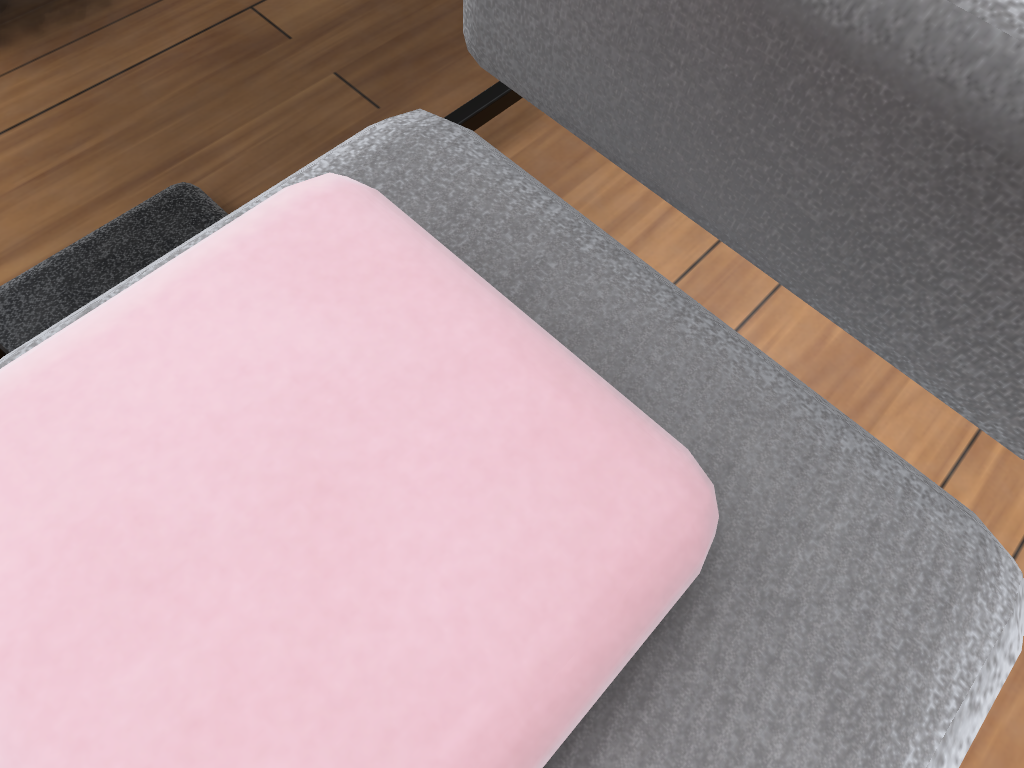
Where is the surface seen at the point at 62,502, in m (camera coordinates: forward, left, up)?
(0.341, 0.214, -0.057)

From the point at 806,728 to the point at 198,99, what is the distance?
4.601 feet

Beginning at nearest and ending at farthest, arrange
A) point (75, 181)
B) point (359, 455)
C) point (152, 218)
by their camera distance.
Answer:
1. point (359, 455)
2. point (152, 218)
3. point (75, 181)

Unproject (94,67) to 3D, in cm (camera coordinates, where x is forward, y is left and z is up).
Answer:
(135.5, 79.2, 60.1)

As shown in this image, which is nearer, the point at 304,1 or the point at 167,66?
the point at 167,66

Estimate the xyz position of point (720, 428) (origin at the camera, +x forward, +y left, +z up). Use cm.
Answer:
(50.0, -14.6, -3.1)

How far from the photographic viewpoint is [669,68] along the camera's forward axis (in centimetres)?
47.4

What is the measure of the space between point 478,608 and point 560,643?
0.137 feet

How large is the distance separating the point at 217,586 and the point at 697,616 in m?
0.277

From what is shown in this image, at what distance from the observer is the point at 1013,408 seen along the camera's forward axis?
45.5 centimetres

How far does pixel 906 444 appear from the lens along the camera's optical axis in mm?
1120

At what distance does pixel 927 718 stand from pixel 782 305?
0.892m

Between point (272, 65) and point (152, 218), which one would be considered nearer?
point (152, 218)

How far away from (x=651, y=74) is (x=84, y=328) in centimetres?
38.8

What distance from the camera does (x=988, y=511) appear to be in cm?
107.8

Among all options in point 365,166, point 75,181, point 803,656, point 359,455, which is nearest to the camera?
point 359,455

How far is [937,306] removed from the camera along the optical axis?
44.6 cm

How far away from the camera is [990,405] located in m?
0.465

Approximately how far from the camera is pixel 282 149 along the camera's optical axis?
1298 mm

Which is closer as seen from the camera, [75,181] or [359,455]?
[359,455]

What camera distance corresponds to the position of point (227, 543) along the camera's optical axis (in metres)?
0.338

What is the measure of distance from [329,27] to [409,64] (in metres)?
0.193

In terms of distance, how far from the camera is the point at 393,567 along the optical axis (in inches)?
13.34
